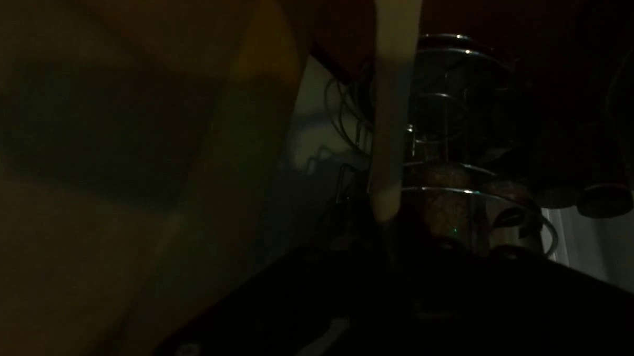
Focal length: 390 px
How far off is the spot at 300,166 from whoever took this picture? about 14.5 inches
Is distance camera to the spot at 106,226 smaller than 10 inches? yep
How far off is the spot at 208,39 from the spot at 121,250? about 3.9 inches
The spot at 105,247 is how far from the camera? about 5.2 inches
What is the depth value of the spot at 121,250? about 5.3 inches
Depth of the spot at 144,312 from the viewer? about 5.4 inches
